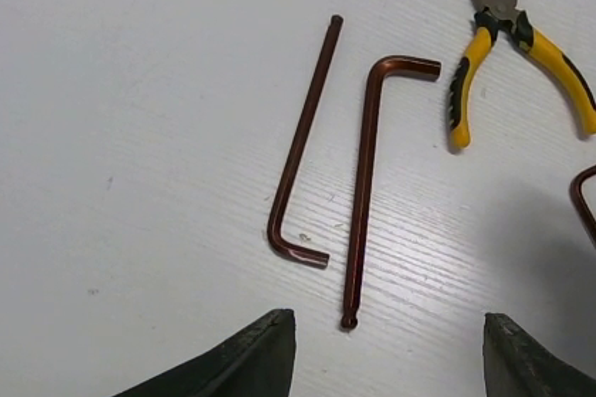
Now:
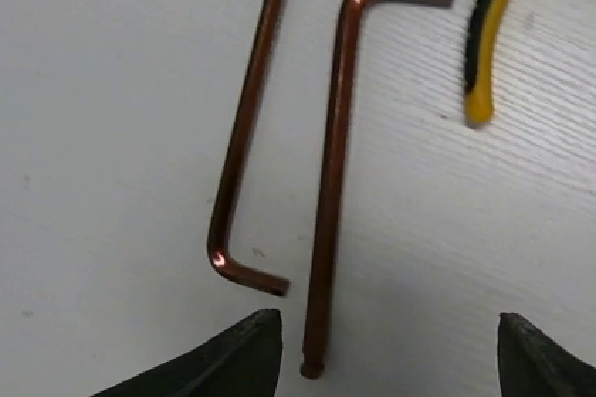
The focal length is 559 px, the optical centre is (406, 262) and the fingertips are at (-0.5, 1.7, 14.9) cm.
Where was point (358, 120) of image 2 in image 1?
[379, 147]
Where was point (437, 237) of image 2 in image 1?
[435, 225]
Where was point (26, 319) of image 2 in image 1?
[92, 297]
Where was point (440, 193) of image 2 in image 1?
[436, 195]
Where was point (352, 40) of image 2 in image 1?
[377, 95]
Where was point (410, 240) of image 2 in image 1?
[417, 227]
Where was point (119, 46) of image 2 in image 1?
[205, 90]
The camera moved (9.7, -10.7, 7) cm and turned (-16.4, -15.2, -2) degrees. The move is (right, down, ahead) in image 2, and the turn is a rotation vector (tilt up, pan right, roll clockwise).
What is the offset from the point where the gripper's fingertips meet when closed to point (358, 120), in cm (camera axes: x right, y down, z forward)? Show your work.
Same point in image 1: (379, 147)
Lens distortion: small
Corrected for the turn = (379, 147) rotated by (16.4, 15.2, 2) degrees = (544, -40)
Disparity in x = 544 - 358 = 186 px
Pixels from centre = 544 - 406 = 138 px
Depth = (focal length * move right - pixels from centre * move ahead) / disparity = (559 * 9.7 - 138 * 7) / 186 = (5422.3 - 966) / 186 = 4456.3 / 186 = 24.0 cm
Right of the camera = (x - centre x) * depth / focal length = (358 - 406) * 24.0 / 559 = -2.1 cm
Down from the camera = (y - centre y) * depth / focal length = (120 - 262) * 24.0 / 559 = -6.1 cm
From the fingertips = (right, down, depth) - fingertips = (-2.1, -6.1, 24.0) - (-0.5, 1.7, 14.9) = (-1.6, -7.8, 9.1) cm
If I closed now, would that point be between the fingertips? no
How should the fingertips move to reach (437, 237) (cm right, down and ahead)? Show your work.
Same point in image 1: (435, 225)
Lens distortion: small
Corrected for the turn = (435, 225) rotated by (16.4, 15.2, 2) degrees = (602, 53)
Disparity in y = 53 - 237 = -184 px
Pixels from centre = 53 - 262 = -209 px
Depth = (focal length * move down - pixels from centre * move ahead) / disparity = (559 * (-10.7) - (-209) * 7) / (-184) = (-5981.3 - (-1463)) / (-184) = -4518.3 / (-184) = 24.6 cm
Right of the camera = (x - centre x) * depth / focal length = (437 - 406) * 24.6 / 559 = 1.4 cm
Down from the camera = (y - centre y) * depth / focal length = (237 - 262) * 24.6 / 559 = -1.1 cm
From the fingertips = (right, down, depth) - fingertips = (1.4, -1.1, 24.6) - (-0.5, 1.7, 14.9) = (1.9, -2.8, 9.7) cm
If I closed now, would that point be between the fingertips? no
